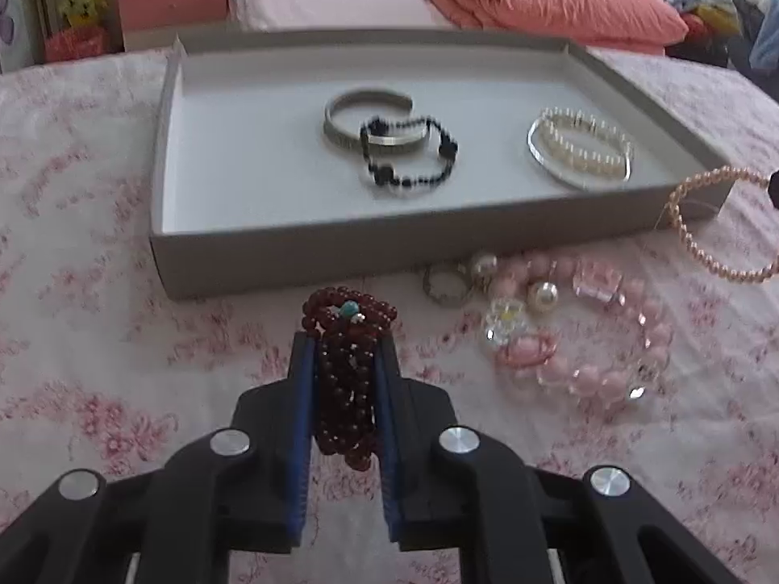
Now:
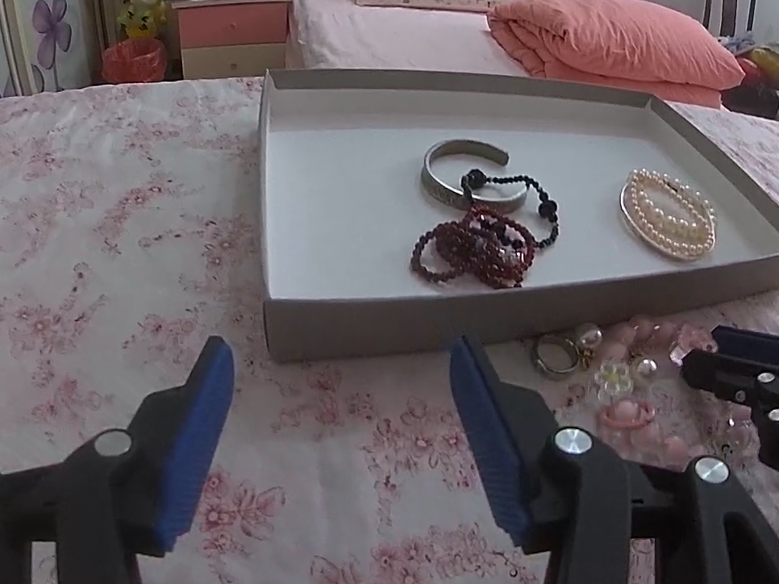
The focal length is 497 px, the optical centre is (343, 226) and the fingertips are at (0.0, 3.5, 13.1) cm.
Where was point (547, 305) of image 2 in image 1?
[439, 231]
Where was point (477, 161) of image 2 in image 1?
[381, 108]
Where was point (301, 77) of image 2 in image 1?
[212, 41]
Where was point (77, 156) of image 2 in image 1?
[5, 134]
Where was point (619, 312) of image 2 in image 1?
[519, 241]
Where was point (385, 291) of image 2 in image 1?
[268, 222]
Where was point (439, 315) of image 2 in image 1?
[325, 246]
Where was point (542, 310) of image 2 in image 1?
[434, 237]
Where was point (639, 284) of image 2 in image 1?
[540, 208]
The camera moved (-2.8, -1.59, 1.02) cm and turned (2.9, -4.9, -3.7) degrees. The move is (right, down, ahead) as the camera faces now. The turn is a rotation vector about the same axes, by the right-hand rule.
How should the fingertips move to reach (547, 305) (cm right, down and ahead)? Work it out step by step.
In image 1: (439, 231)
Lens distortion: too large to triangulate
Estimated depth ≈ 17.7 cm
Right of the camera ≈ 7.8 cm
Down from the camera ≈ 3.0 cm
From the fingertips = (right, down, depth) - fingertips = (7.8, 3.0, 17.7) - (0.0, 3.5, 13.1) = (7.8, -0.5, 4.6) cm
Is that point where the fingertips would close? no
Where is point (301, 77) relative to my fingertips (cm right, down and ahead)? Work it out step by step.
In image 1: (212, 41)
Lens distortion: too large to triangulate
Estimated depth ≈ 31.9 cm
Right of the camera ≈ -2.8 cm
Down from the camera ≈ -9.9 cm
From the fingertips = (right, down, depth) - fingertips = (-2.8, -9.9, 31.9) - (0.0, 3.5, 13.1) = (-2.8, -13.4, 18.8) cm
Is that point where the fingertips would close? no
